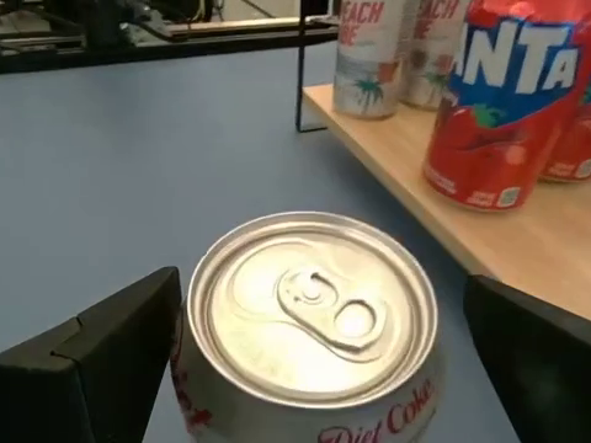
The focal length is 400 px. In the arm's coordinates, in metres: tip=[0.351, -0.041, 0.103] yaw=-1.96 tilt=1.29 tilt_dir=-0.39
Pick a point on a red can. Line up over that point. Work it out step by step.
Red can: pixel (533, 43)
Going straight down, the gripper lands at: (328, 291)
Error right in the picture ≈ 0.095 m
Error up in the picture ≈ 0.110 m
Picture right, in the arm's axes = (cos(yaw), sin(yaw)) = (cos(-1.96), sin(-1.96)) = (-0.379, -0.925)
Picture up, in the arm's axes = (-sin(yaw), cos(yaw)) = (0.925, -0.379)
Move = error right × picture right + error up × picture up = 0.095 × (-0.379, -0.925) + 0.110 × (0.925, -0.379) = (0.066, -0.130) m
Target = tip + move = (0.351, -0.041) + (0.066, -0.130) = (0.417, -0.171) m
Distance to move = √(0.066² + (-0.130)²) = 0.146 m
Lined up already (within 0.02 m)? 0.146 ≥ 0.02, so no
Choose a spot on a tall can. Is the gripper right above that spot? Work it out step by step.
Tall can: pixel (437, 51)
Going straight down, the gripper lands at: (328, 291)
Error right in the picture ≈ 0.107 m
Error up in the picture ≈ 0.264 m
Picture right, in the arm's axes = (cos(yaw), sin(yaw)) = (cos(-1.96), sin(-1.96)) = (-0.379, -0.925)
Picture up, in the arm's axes = (-sin(yaw), cos(yaw)) = (0.925, -0.379)
Move = error right × picture right + error up × picture up = 0.107 × (-0.379, -0.925) + 0.264 × (0.925, -0.379) = (0.204, -0.199) m
Target = tip + move = (0.351, -0.041) + (0.204, -0.199) = (0.555, -0.240) m
Distance to move = √(0.204² + (-0.199)²) = 0.285 m
Lined up (within 0.02 m)? 0.285 ≥ 0.02, so no
